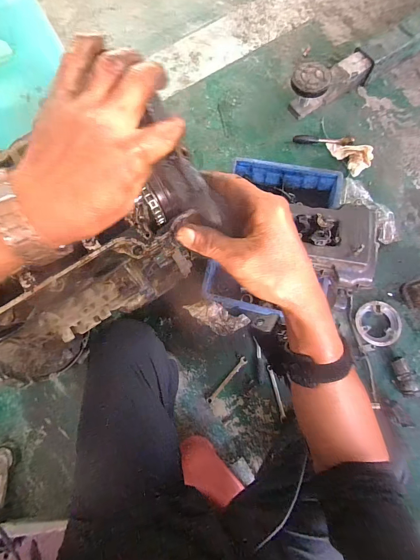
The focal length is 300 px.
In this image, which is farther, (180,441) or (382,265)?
(382,265)

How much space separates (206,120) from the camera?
1.048m

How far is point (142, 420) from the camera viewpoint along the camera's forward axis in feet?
2.662

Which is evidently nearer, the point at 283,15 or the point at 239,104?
the point at 239,104

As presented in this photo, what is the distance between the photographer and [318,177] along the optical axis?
0.847m

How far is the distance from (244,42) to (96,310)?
115.4 centimetres

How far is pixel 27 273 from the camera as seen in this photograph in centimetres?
36.2

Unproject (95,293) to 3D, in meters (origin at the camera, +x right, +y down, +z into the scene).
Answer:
(-0.236, 0.028, 0.609)

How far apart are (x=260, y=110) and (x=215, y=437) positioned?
1.019 metres

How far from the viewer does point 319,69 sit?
0.843m

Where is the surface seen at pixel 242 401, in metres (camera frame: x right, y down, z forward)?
(0.089, 0.330, 0.799)

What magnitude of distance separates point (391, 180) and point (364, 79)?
34.9cm

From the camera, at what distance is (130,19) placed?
3.789ft

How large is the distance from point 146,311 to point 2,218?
26.51 inches

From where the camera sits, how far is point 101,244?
37.1cm

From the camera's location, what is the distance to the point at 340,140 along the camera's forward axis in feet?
3.157

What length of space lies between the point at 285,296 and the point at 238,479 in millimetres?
699

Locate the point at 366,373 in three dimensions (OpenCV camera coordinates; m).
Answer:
(0.416, 0.248, 0.785)

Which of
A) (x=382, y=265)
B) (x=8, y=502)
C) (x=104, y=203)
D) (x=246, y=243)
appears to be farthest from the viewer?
(x=382, y=265)

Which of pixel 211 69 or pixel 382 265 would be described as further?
pixel 211 69

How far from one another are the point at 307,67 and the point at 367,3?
53.7 cm

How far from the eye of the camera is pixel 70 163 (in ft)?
0.621

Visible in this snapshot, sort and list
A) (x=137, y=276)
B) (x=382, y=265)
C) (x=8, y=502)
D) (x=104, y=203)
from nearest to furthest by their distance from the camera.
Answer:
(x=104, y=203)
(x=137, y=276)
(x=8, y=502)
(x=382, y=265)
